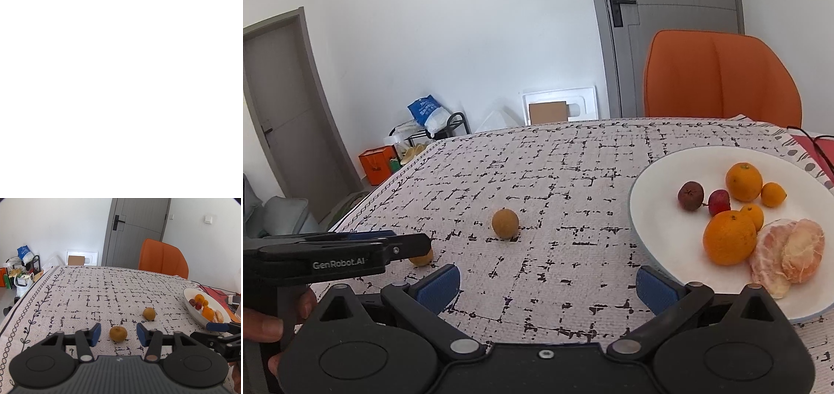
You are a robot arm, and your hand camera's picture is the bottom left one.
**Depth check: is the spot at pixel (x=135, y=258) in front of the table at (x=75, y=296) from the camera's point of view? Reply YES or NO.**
NO.

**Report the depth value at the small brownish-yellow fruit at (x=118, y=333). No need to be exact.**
The small brownish-yellow fruit at (x=118, y=333) sits about 164 millimetres away.

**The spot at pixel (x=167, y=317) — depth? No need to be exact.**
Estimated at 245 millimetres.

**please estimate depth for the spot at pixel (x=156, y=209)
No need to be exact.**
The spot at pixel (x=156, y=209) sits about 1232 millimetres away.

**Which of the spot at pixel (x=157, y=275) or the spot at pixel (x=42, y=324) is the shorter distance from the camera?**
The spot at pixel (x=42, y=324), by the look of it.

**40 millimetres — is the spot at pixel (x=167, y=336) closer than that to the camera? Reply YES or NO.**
NO.

